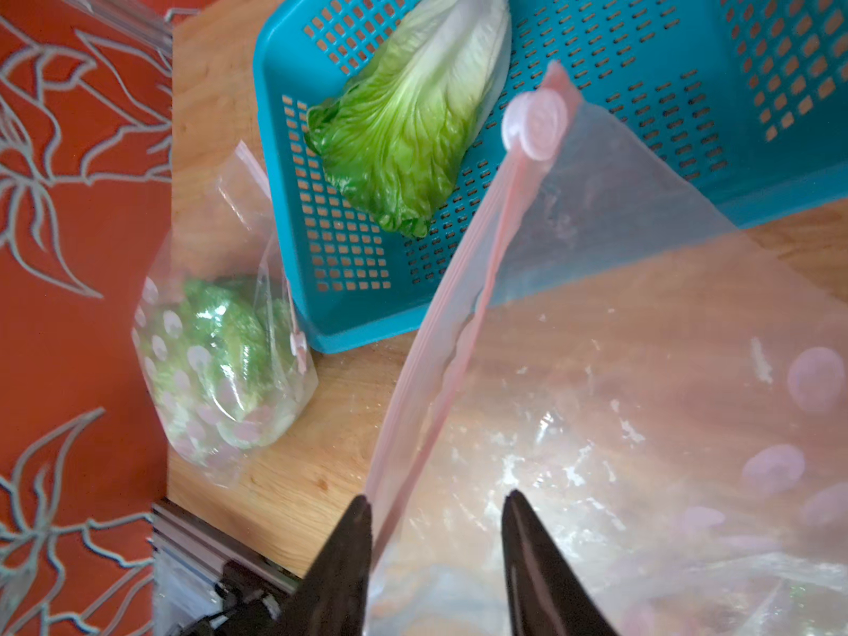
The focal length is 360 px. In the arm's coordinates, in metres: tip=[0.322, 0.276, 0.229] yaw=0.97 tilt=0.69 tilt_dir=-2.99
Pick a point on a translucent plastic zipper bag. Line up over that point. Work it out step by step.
Translucent plastic zipper bag: pixel (721, 433)
Spot straight below the gripper: (574, 385)
Error right in the image ≈ 0.092 m
Error up in the image ≈ -0.022 m
Image right, in the arm's axes = (cos(yaw), sin(yaw)) = (cos(0.97), sin(0.97)) = (0.565, 0.825)
Image up, in the arm's axes = (-sin(yaw), cos(yaw)) = (-0.825, 0.565)
Move = error right * image right + error up * image up = 0.092 * (0.565, 0.825) + (-0.022) * (-0.825, 0.565) = (0.070, 0.063) m
New position = tip + move = (0.322, 0.276) + (0.070, 0.063) = (0.392, 0.339) m
Length of the move = sqrt(0.070^2 + 0.063^2) = 0.094 m
Already lined up (within 0.02 m)? 0.094 >= 0.02, so no
